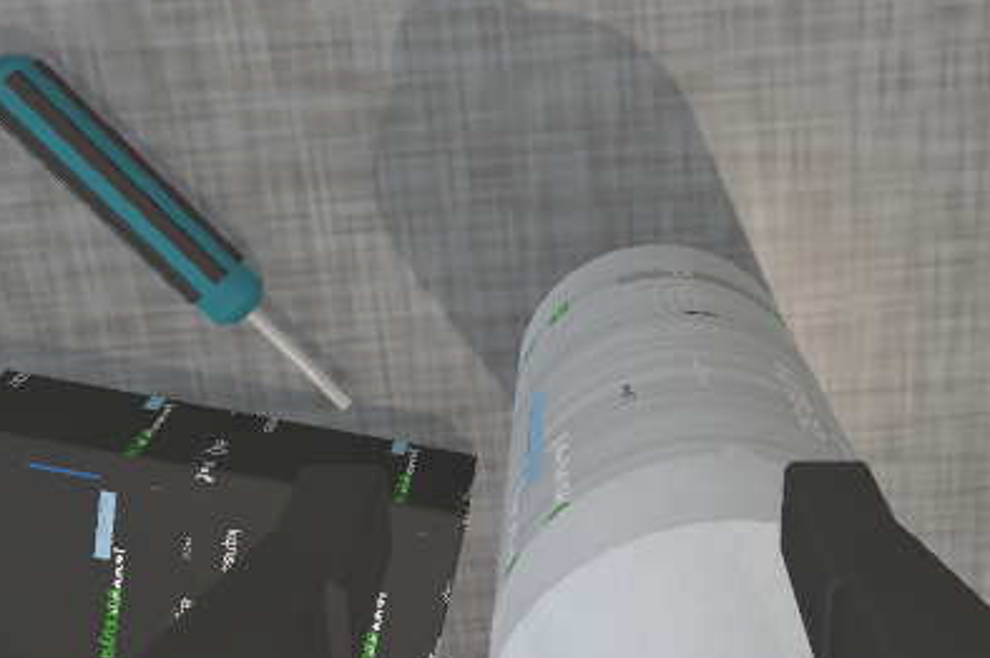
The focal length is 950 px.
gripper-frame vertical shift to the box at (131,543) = down 3 inches
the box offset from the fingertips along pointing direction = 4 inches
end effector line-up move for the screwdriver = left 4 inches and up 0 inches
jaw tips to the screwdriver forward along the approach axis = 4 inches
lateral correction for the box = left
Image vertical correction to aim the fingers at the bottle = down
